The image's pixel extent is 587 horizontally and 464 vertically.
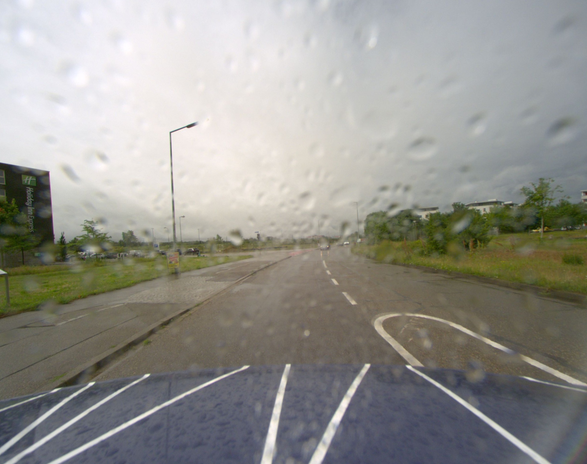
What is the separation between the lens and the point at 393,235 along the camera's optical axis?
6964 centimetres

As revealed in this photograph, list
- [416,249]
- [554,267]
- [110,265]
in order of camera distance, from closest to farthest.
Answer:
[554,267], [416,249], [110,265]

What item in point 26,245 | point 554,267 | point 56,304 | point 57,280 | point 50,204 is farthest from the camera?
point 50,204

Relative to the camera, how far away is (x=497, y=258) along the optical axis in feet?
39.7

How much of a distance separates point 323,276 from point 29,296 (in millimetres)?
11661

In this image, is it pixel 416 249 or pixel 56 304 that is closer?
pixel 56 304

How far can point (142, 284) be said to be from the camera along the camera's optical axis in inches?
409

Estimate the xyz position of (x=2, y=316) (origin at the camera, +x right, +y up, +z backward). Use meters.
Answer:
(-6.97, -2.01, -5.35)

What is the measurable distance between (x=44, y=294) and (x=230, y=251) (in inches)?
1982

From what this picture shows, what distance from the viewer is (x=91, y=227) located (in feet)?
94.2

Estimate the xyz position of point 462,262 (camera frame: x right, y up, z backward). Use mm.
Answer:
(8461, -1546, -11892)

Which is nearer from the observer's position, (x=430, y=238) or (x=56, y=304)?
(x=56, y=304)

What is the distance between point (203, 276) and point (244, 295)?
18.1 feet

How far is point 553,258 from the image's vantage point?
10293mm

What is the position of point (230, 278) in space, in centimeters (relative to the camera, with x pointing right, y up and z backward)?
(-313, -231, -1143)

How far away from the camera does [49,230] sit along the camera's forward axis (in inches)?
1576

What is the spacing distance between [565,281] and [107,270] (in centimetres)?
2666

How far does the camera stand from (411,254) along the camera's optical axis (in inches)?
603

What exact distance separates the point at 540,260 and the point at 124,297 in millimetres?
16735

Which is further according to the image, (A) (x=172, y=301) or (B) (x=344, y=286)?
(B) (x=344, y=286)

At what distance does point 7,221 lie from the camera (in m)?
16.2

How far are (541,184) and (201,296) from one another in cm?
2803

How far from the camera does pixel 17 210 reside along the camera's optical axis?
17.5m
